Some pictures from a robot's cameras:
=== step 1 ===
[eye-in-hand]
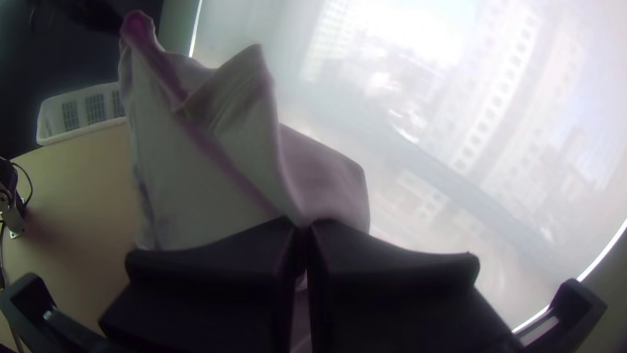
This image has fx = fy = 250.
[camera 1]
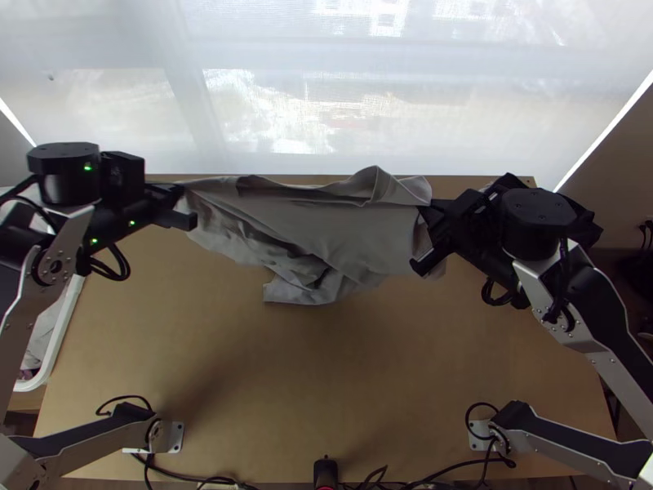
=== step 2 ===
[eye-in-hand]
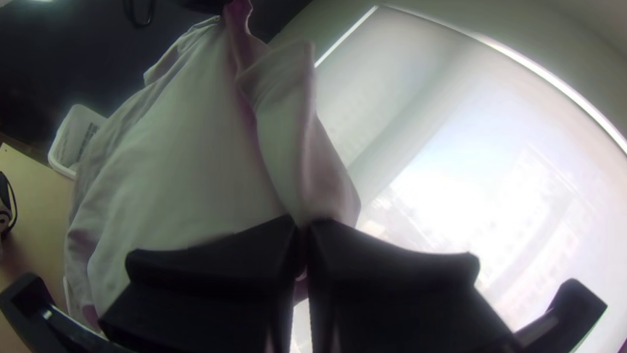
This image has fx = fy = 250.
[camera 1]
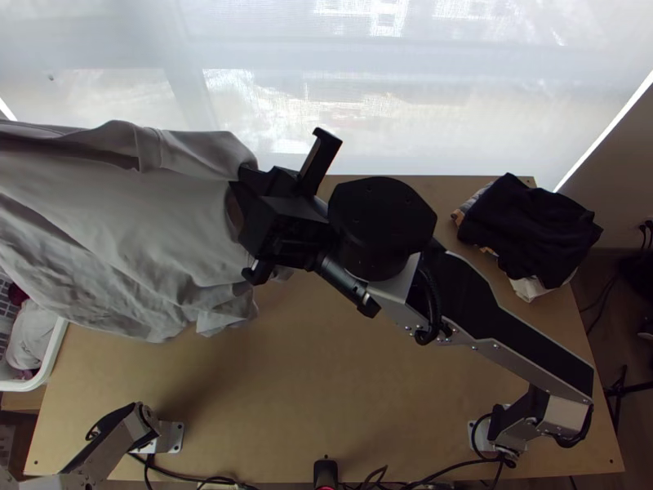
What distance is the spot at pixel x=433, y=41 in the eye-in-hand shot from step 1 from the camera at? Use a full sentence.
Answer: Seen from the camera, the spot at pixel x=433, y=41 in the eye-in-hand shot from step 1 lies at a depth of 19.5 in.
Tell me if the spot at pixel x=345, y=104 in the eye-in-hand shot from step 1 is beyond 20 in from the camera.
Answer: Yes
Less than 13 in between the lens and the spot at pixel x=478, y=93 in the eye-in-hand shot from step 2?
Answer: No
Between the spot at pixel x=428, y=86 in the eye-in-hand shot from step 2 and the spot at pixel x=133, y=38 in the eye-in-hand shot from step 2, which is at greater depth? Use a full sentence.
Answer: When the spot at pixel x=428, y=86 in the eye-in-hand shot from step 2 and the spot at pixel x=133, y=38 in the eye-in-hand shot from step 2 are compared by camera distance, the farther is the spot at pixel x=133, y=38 in the eye-in-hand shot from step 2.
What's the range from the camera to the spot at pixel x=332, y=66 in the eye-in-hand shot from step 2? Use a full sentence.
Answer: Measured from the camera, the spot at pixel x=332, y=66 in the eye-in-hand shot from step 2 is 41.6 in away.
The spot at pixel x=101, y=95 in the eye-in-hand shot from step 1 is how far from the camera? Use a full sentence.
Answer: The distance between the lens and the spot at pixel x=101, y=95 in the eye-in-hand shot from step 1 is 30.3 in.
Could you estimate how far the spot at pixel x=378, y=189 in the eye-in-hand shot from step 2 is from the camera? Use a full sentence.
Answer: Relative to the camera, the spot at pixel x=378, y=189 in the eye-in-hand shot from step 2 sits at a depth of 30.9 in.
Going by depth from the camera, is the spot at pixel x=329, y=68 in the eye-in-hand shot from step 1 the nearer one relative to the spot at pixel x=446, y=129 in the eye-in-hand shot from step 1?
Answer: No
